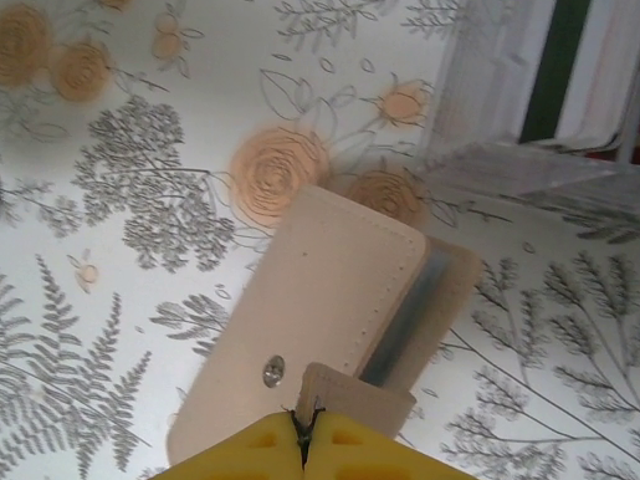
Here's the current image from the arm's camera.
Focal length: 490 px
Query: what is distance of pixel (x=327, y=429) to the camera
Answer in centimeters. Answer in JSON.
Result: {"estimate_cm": 8.2}
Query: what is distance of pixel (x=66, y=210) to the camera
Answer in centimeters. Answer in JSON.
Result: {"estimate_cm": 20.7}
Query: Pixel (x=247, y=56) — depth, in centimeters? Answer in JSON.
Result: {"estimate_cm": 19.7}
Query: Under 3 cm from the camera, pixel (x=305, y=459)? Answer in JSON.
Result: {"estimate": false}
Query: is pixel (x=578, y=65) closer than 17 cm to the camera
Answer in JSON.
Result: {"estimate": true}
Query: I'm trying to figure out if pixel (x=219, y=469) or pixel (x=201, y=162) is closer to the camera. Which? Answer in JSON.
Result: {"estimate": "pixel (x=219, y=469)"}
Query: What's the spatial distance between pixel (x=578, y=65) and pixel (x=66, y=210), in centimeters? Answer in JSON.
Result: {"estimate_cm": 19.6}
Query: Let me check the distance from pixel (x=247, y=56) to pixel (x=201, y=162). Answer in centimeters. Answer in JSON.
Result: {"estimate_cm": 4.7}
